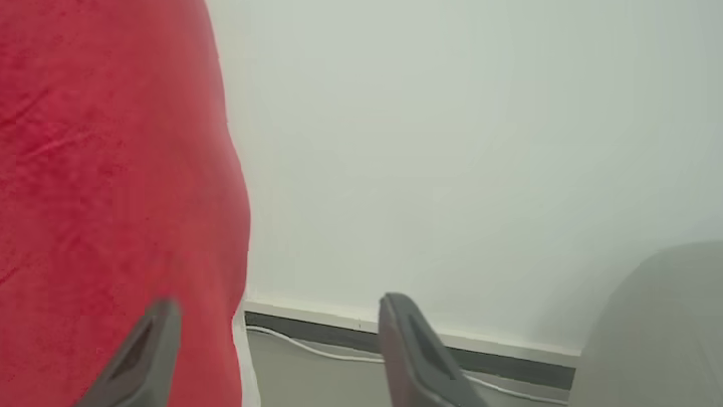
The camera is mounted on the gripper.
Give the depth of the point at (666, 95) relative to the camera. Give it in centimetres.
62 cm
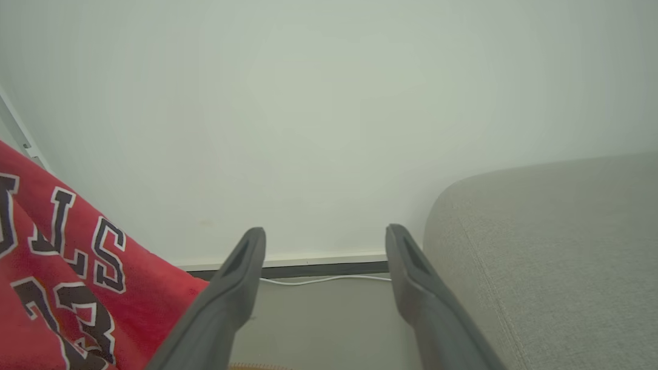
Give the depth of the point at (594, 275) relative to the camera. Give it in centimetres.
27 cm
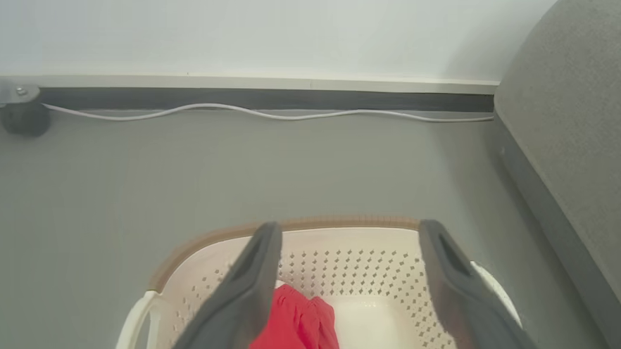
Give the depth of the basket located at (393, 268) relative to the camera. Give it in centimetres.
39 cm
